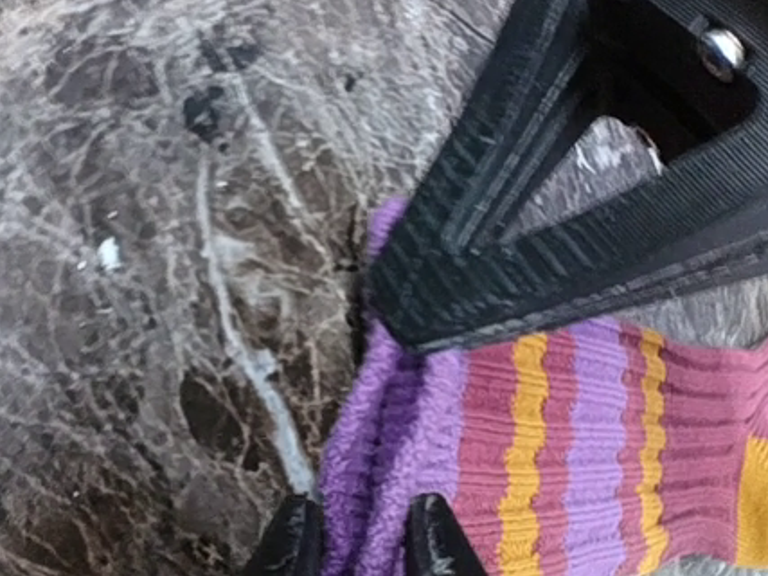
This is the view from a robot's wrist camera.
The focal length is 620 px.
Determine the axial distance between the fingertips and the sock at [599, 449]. Around 3 centimetres to go.
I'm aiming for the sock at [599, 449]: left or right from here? right
